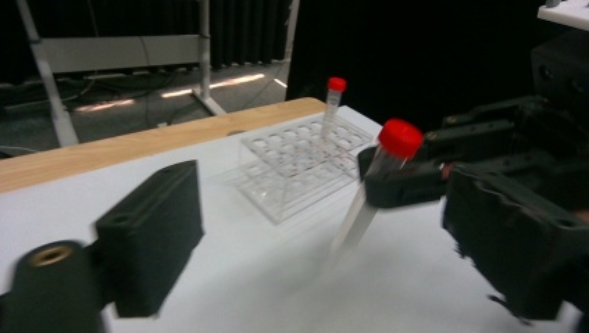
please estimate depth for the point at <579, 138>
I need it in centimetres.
~15.1 centimetres.
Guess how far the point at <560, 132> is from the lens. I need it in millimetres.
~157 millimetres.
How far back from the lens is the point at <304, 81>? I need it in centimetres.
~158.0 centimetres.
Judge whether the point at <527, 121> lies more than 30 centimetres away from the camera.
No.
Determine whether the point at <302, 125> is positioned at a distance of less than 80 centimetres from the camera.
Yes.
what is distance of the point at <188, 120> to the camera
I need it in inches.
~66.3 inches.
